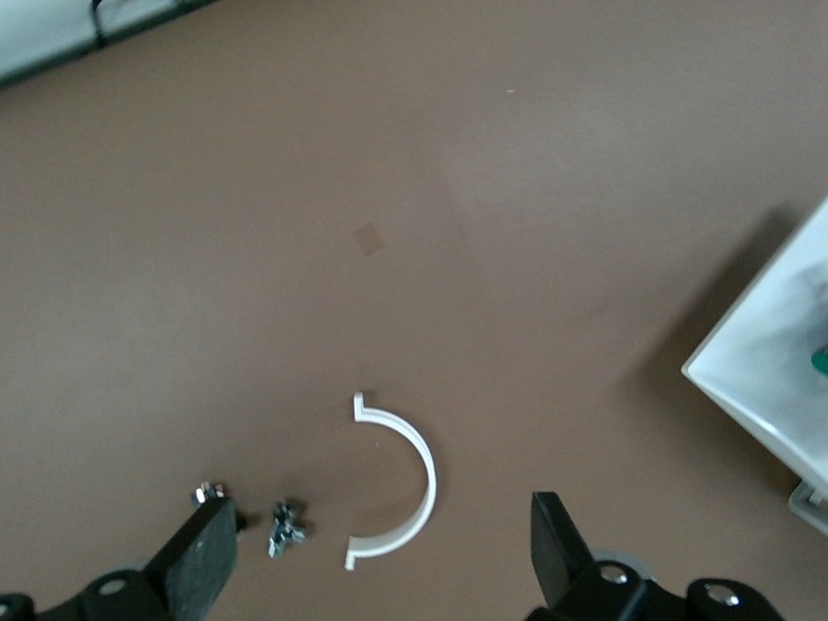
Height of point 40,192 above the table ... 0mm
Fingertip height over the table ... 381mm
